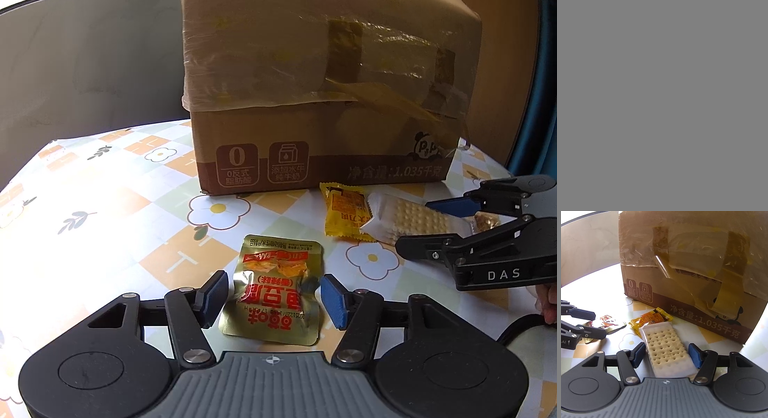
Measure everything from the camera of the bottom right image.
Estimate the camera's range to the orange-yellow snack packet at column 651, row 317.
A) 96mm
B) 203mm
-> B
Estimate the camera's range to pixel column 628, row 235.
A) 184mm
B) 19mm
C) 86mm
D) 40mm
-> A
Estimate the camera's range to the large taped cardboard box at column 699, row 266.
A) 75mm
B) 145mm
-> B
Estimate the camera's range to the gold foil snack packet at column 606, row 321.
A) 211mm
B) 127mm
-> A
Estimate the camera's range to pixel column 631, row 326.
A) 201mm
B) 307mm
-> A
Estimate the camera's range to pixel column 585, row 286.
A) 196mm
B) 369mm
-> B
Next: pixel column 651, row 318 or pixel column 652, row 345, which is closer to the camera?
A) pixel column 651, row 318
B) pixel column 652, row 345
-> B
